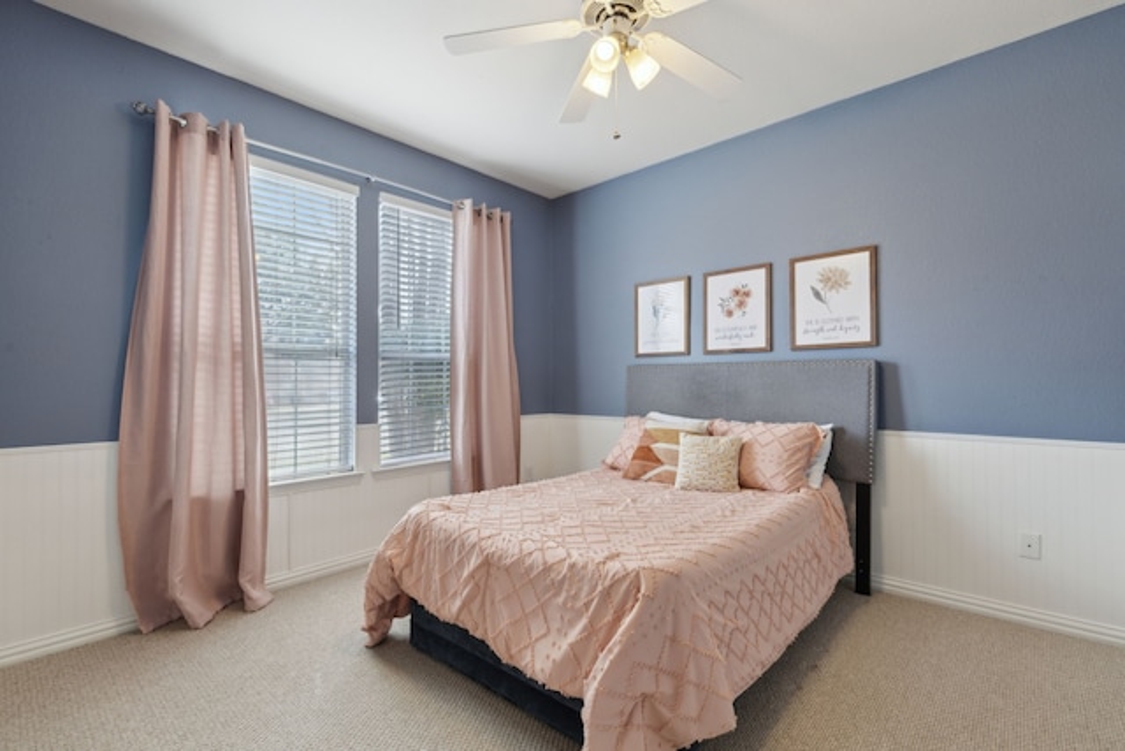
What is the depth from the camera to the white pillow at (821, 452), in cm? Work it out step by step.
Edges: (827, 423), (812, 489)
Physical size across the line of sight ≈ 34.6 cm
Size in the image = √((827 − 812)² + (489 − 423)²) = 68 px
Focal length ≈ 540 px
Depth = focal length × physical size / size in the image = 540 × 34.6 / 68 = 274.8 cm
